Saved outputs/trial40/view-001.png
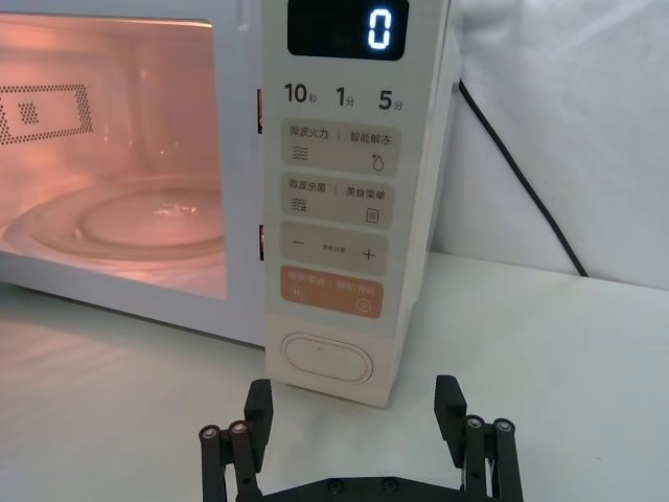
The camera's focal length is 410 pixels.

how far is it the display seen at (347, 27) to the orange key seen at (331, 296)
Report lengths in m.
0.133 metres
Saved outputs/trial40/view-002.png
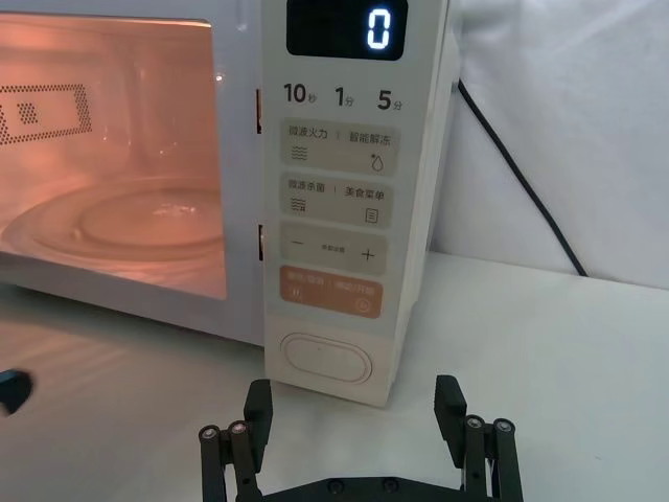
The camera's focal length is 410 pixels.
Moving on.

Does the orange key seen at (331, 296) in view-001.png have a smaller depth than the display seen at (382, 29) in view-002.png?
No
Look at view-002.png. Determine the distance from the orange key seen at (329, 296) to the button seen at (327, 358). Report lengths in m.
0.044 metres
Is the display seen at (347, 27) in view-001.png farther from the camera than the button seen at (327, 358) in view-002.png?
No
